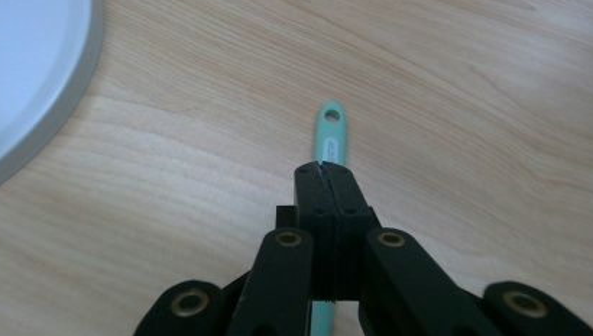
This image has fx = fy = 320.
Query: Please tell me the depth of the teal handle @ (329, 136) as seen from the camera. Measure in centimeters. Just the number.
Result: 15.1
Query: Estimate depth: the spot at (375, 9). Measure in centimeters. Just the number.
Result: 18.4
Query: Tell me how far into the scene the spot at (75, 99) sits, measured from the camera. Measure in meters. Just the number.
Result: 0.156
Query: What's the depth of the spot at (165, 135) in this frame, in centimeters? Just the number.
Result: 15.5
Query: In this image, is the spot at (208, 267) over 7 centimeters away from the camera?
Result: Yes.
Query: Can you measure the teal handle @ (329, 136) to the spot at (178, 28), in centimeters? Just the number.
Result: 10.6
